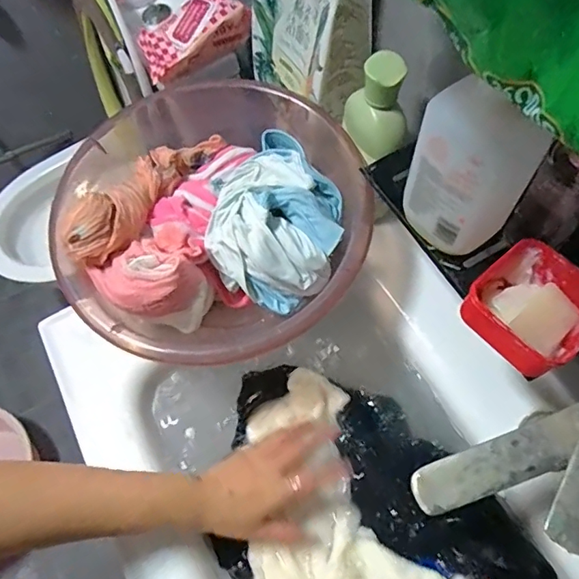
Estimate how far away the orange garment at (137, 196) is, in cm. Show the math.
Edge pixels: (71, 259), (220, 135)
Real span ≈ 22.7 cm
Span in the image = √((220 - 71)² + (259 - 135)²) = 194 px
Focal length ≈ 480 px
Depth = focal length × real span / span in the image = 480 × 22.7 / 194 = 56.2 cm
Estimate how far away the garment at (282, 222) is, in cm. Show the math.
Edge pixels: (322, 175), (228, 290)
Real span ≈ 16.9 cm
Span in the image = √((322 - 228)² + (290 - 175)²) = 149 px
Depth = focal length × real span / span in the image = 480 × 16.9 / 149 = 54.4 cm
